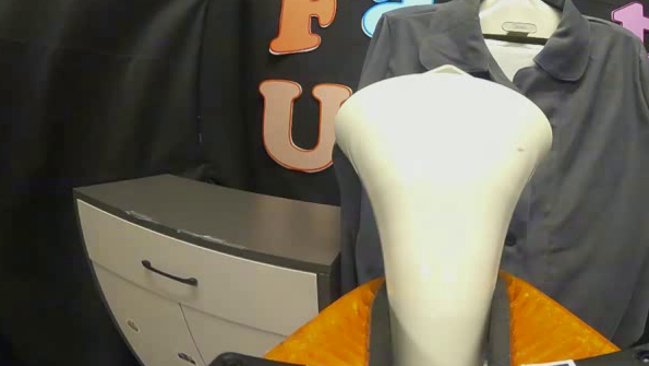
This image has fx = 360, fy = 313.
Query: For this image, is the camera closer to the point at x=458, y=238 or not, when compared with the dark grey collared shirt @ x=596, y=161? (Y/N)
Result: Y
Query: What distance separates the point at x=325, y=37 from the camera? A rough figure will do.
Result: Around 112 centimetres
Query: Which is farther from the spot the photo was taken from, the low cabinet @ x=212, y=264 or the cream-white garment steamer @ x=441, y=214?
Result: The low cabinet
